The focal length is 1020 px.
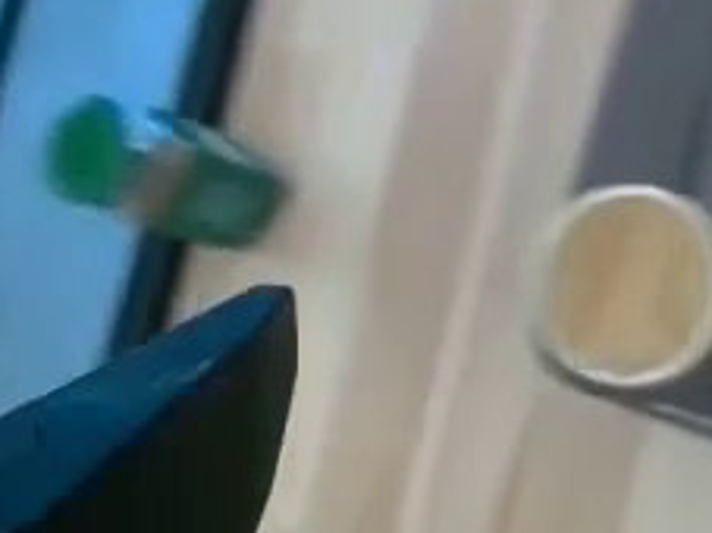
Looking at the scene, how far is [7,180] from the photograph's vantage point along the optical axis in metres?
1.672

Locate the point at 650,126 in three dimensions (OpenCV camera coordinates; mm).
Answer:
(117, -55, 387)

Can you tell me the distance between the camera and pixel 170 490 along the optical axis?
79 mm

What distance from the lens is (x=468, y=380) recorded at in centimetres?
42.8

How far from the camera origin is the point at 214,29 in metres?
0.509

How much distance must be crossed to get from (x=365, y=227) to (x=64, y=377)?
3.889 feet

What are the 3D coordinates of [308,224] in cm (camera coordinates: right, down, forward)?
(-2.0, -2.0, 48.0)

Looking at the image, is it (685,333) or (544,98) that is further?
(544,98)

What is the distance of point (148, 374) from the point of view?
89mm

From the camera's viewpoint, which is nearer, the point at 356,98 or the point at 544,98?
the point at 544,98

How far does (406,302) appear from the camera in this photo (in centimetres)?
44.9

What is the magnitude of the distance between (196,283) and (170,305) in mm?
16

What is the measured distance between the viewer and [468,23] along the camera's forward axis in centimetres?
45.2

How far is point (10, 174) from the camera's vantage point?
1.671 m

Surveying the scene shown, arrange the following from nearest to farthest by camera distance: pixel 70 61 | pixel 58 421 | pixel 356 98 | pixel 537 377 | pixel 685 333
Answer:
pixel 58 421 → pixel 685 333 → pixel 537 377 → pixel 356 98 → pixel 70 61

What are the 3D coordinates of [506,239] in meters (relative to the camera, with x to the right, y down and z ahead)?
(0.065, -0.011, 0.428)

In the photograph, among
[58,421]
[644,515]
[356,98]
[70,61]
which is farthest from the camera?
[70,61]

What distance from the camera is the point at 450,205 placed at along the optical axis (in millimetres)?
444

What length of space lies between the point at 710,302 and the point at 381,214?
211mm

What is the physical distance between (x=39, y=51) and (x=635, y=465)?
1.496 meters

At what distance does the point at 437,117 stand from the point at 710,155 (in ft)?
0.412

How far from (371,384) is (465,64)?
0.483ft

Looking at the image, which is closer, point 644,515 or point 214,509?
point 214,509
